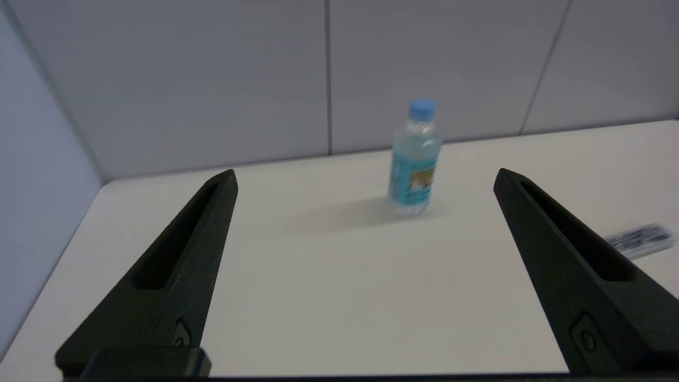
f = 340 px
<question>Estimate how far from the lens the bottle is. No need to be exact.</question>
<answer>0.44 meters</answer>
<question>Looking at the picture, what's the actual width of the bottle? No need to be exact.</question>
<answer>0.06 meters</answer>
